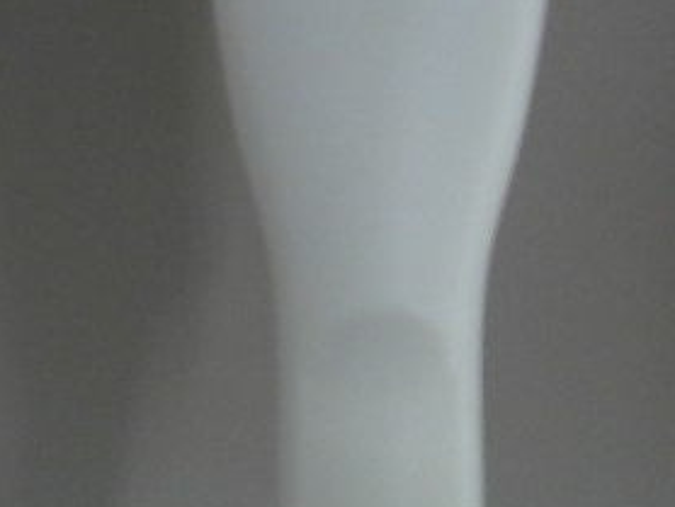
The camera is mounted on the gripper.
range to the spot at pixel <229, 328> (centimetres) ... 28.4
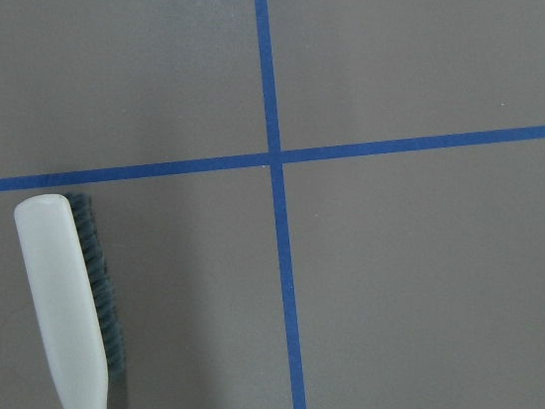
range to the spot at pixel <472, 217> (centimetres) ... 36.6
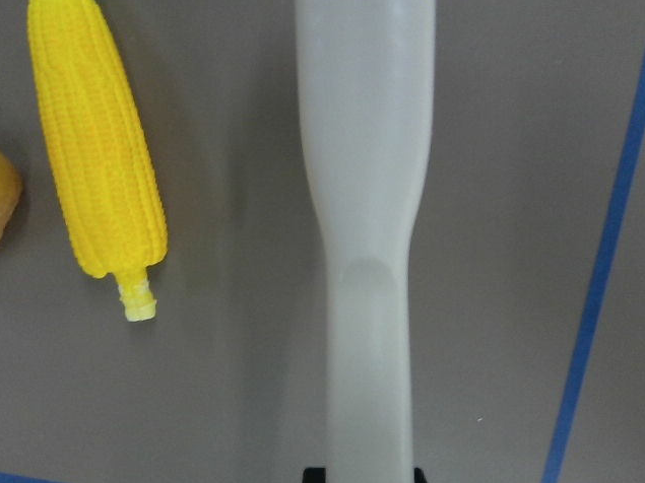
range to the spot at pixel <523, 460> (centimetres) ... 30.7
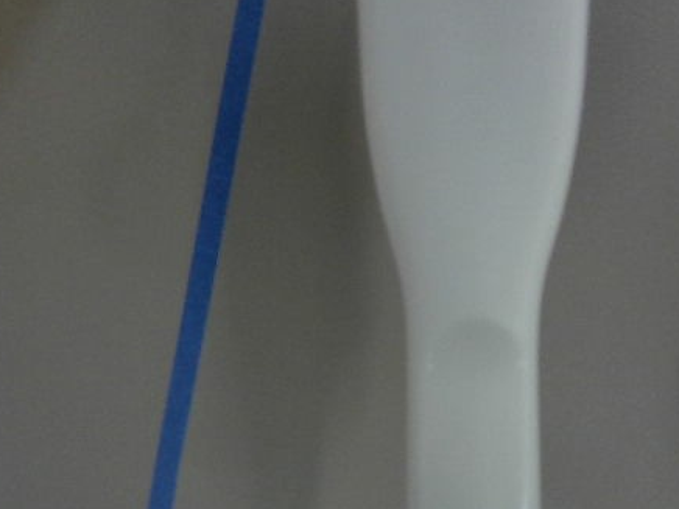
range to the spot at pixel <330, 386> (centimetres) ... 28.1
